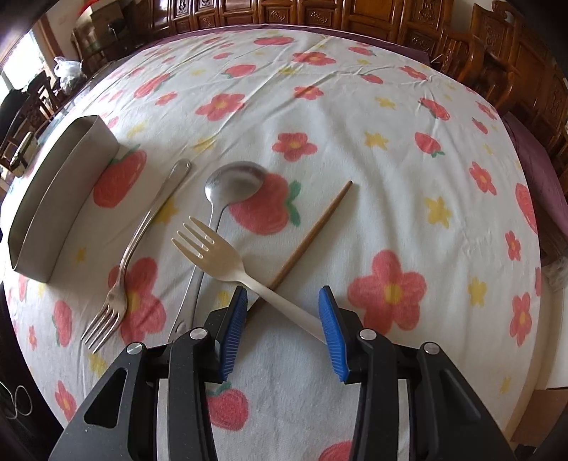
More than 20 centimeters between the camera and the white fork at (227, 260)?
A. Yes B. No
B
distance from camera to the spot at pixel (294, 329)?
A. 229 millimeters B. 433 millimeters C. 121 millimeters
C
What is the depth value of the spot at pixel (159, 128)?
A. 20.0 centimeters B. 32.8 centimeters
A
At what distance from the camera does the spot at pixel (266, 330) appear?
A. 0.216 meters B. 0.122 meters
B
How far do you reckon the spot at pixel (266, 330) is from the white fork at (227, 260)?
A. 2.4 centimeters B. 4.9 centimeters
B
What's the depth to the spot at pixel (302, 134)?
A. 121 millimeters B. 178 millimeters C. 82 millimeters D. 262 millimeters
B
